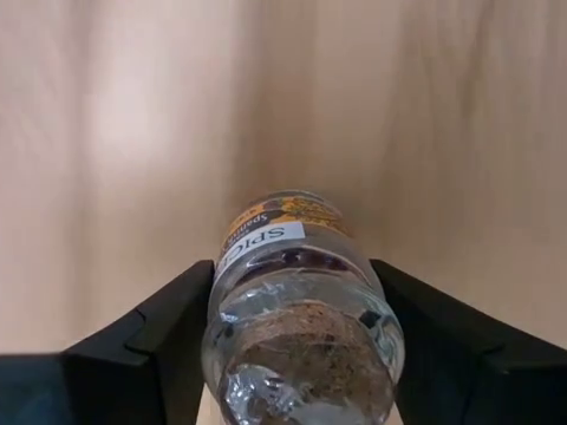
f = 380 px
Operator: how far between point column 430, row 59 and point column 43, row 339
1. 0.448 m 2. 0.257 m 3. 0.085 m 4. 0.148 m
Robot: 4.
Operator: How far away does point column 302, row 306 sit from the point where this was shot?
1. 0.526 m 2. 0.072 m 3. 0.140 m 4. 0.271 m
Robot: 2.
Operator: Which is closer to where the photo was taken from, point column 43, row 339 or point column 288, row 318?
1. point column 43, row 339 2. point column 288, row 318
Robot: 2.
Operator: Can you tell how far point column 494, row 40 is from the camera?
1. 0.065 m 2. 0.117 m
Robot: 2.
